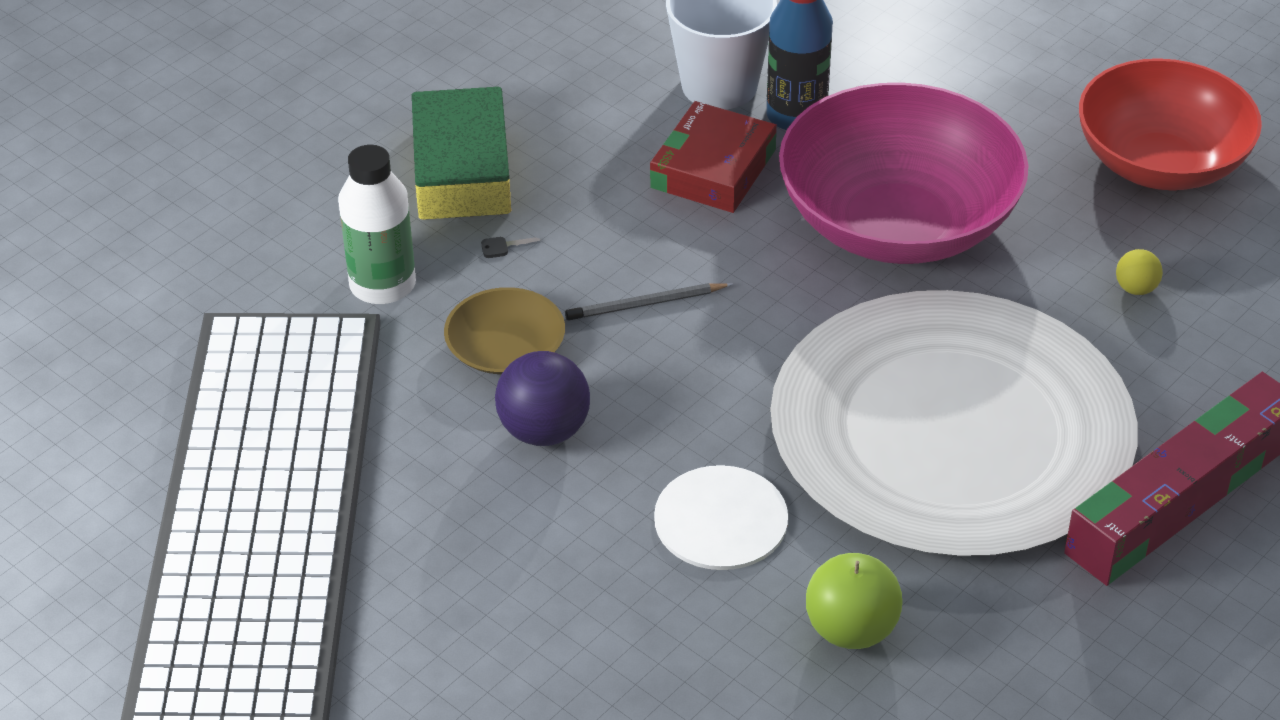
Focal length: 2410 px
How far apart are the plate at (952, 421) and pixel (214, 89) in real space, point to point? Measure in m. -> 0.69 metres
quick q: the sponge at (460, 153) under 0.8 metres from the cam? (Y/N) -> N
I'd like the distance from the camera to the bowl at (502, 327). Measure in m. -> 1.78 metres
What depth would a depth sensor at the camera report for pixel (214, 89)? Measure in m. -> 1.99 metres
